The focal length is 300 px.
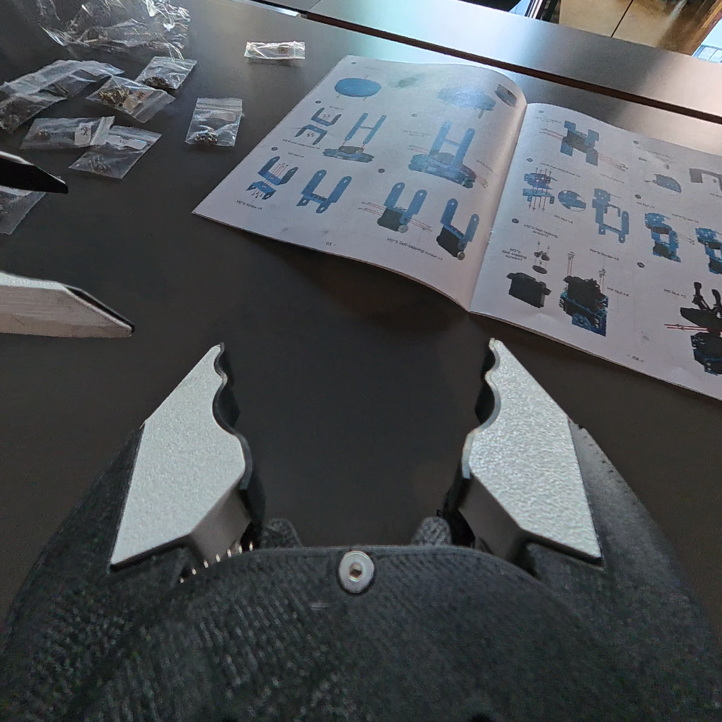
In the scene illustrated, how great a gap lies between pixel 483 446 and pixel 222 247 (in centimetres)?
20.4

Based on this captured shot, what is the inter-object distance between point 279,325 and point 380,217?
0.352ft

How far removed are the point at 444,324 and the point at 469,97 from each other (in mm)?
248

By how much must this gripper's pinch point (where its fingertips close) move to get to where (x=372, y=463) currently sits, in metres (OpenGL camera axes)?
(0.007, -0.064, 0.001)

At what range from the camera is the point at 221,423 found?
85mm

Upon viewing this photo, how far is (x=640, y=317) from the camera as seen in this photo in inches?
7.96

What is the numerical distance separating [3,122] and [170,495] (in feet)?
1.21

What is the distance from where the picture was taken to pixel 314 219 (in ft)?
0.71

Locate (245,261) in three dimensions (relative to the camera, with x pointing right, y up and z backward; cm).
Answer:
(-7.7, 6.6, -20.2)

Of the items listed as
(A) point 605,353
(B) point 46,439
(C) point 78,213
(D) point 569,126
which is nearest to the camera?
(B) point 46,439

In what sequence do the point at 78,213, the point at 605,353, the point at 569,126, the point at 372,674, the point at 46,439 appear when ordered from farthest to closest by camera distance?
the point at 569,126 → the point at 78,213 → the point at 605,353 → the point at 46,439 → the point at 372,674

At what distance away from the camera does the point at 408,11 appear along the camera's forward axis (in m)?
0.40

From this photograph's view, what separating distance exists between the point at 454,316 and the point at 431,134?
17.9cm

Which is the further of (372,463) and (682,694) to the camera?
(372,463)

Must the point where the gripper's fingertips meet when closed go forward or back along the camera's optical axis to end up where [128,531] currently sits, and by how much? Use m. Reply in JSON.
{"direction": "back", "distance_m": 0.094}

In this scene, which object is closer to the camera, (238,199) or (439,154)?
(238,199)

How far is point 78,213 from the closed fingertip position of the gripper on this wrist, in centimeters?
22.1

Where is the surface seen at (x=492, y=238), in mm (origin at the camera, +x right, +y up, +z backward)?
(97, 90, -223)

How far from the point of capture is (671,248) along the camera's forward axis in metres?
0.23

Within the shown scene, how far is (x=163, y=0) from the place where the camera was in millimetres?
354

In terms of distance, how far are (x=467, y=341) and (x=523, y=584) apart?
15.2 cm

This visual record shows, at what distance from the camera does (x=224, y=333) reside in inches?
7.00

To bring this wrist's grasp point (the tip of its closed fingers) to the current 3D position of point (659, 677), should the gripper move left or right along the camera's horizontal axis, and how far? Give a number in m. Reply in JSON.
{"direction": "right", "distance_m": 0.043}

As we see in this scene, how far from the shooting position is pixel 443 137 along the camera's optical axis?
0.842 feet

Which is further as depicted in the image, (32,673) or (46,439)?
(46,439)

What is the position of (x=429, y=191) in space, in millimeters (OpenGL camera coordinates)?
(51, 126, -226)

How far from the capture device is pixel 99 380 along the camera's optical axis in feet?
0.53
